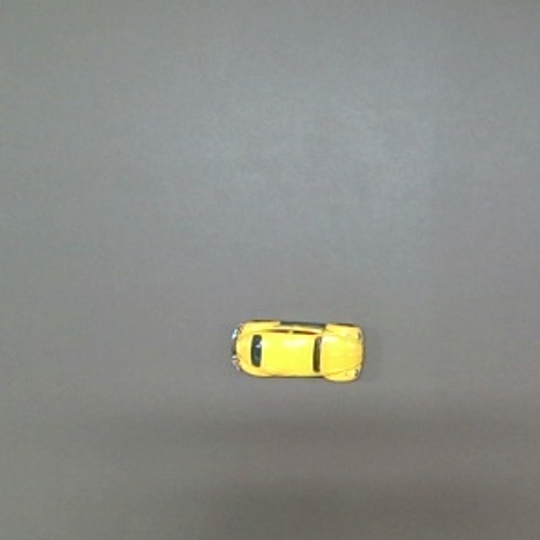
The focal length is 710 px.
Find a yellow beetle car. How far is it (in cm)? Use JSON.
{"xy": [270, 350], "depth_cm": 57.6}
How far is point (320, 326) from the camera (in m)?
0.599
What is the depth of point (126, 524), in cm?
61.5
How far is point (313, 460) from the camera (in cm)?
61.7
